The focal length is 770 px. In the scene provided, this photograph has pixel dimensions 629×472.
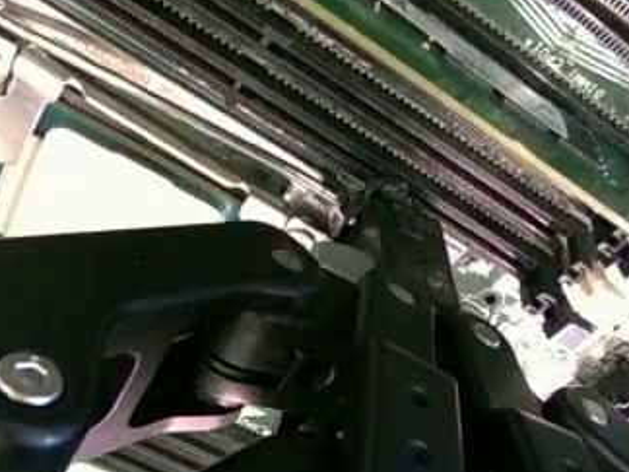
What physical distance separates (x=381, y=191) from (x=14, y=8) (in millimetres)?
76

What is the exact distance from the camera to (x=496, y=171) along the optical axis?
15.1 centimetres

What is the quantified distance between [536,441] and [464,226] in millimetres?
70

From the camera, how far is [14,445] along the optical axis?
6.9 cm

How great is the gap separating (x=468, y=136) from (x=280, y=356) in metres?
0.06

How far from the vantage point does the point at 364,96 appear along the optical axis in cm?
14.3

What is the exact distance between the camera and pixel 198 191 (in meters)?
0.16

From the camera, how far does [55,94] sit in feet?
0.48

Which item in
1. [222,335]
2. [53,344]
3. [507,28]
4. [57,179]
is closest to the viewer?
[53,344]

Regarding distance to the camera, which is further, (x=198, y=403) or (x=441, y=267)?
(x=441, y=267)

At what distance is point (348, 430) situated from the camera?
0.283ft

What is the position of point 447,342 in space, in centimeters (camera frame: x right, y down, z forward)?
(2.1, 1.7, 12.2)

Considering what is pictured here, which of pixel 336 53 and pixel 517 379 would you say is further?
pixel 336 53

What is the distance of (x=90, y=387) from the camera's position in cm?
7.8

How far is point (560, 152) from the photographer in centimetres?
12.0

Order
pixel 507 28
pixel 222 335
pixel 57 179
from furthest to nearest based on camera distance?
pixel 57 179 > pixel 507 28 > pixel 222 335

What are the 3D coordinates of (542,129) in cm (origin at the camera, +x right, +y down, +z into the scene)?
(3.6, -1.7, 12.2)

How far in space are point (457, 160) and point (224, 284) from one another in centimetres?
6.3

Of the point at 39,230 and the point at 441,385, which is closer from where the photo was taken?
the point at 441,385

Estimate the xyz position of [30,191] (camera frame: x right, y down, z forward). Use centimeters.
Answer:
(-5.8, -0.9, 15.9)

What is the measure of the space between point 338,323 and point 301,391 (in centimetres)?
1.2

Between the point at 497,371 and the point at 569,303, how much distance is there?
0.04 metres

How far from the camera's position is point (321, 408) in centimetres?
10.6
